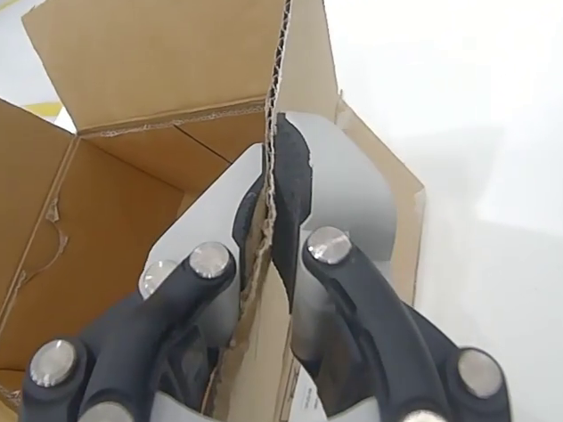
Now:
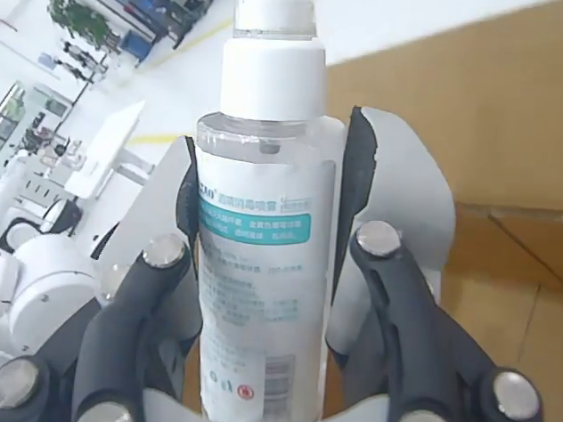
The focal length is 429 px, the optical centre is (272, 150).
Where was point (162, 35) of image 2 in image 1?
out of view
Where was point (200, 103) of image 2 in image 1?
[13, 75]
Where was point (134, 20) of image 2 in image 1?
out of view
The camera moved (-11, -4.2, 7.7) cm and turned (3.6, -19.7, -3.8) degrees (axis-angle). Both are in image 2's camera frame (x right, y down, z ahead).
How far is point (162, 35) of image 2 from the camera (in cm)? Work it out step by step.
Same point in image 1: out of view, so can't triangulate
Estimated depth ≈ 622.7 cm
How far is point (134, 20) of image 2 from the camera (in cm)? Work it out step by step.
Same point in image 1: out of view, so can't triangulate
Estimated depth ≈ 617.3 cm
